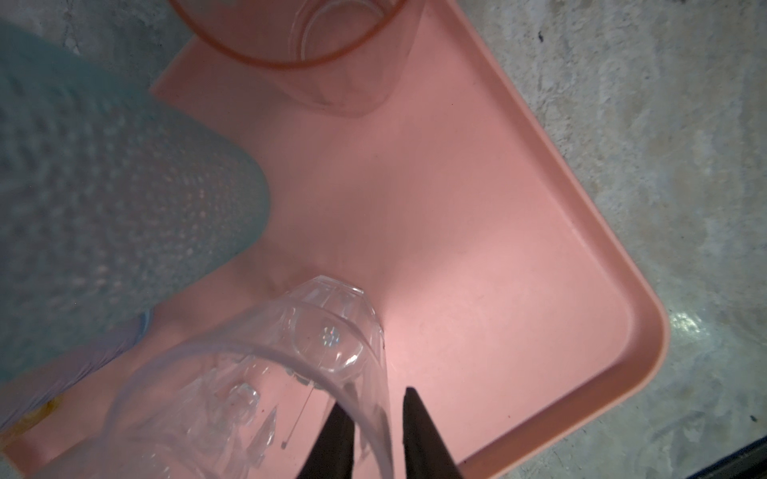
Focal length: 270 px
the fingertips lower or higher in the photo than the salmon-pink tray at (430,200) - lower
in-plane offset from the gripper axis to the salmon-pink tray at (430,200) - 2.8 centimeters right and 4.1 centimeters up
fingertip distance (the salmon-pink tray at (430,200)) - 9.4 centimeters
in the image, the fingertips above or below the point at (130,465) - above
